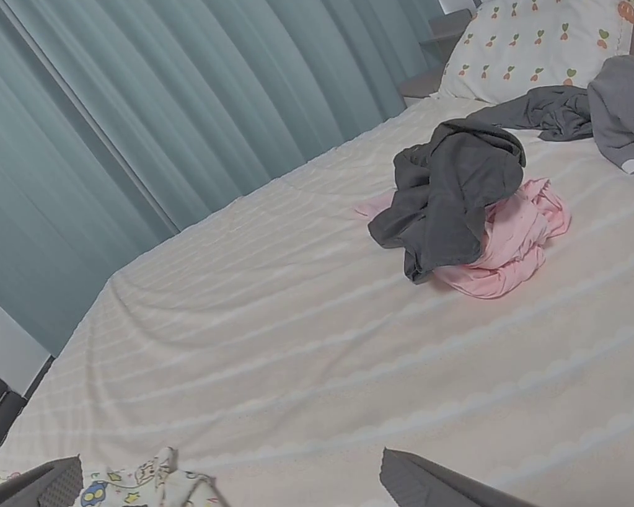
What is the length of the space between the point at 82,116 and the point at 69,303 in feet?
4.18

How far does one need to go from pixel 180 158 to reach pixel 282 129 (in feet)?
1.70

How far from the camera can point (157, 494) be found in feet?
0.96

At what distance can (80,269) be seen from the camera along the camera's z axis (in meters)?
1.64

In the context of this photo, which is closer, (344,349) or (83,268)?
(344,349)

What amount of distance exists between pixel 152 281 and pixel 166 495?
845mm

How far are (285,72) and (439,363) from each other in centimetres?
140.5

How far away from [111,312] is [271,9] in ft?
4.63

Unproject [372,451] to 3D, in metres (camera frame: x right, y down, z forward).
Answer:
(0.065, 0.192, 0.291)

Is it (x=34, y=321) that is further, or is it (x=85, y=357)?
(x=34, y=321)

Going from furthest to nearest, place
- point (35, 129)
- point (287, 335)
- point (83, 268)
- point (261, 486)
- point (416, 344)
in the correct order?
1. point (83, 268)
2. point (35, 129)
3. point (287, 335)
4. point (416, 344)
5. point (261, 486)

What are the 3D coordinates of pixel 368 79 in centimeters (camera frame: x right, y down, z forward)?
(27.1, -81.3, 147.7)

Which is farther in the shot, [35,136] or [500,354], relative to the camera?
[35,136]

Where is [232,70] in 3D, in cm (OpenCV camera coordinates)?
(-33.1, -83.1, 132.9)

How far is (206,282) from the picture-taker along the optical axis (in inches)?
31.09

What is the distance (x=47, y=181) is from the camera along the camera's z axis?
1.36m

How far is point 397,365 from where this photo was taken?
1.212 ft

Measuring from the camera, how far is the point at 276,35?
1.29 meters

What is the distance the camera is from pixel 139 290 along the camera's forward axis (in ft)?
3.30

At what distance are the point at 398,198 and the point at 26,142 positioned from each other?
6.101 ft

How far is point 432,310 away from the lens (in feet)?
1.37

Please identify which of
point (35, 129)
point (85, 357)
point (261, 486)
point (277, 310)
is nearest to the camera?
point (261, 486)

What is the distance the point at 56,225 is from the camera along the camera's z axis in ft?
4.88
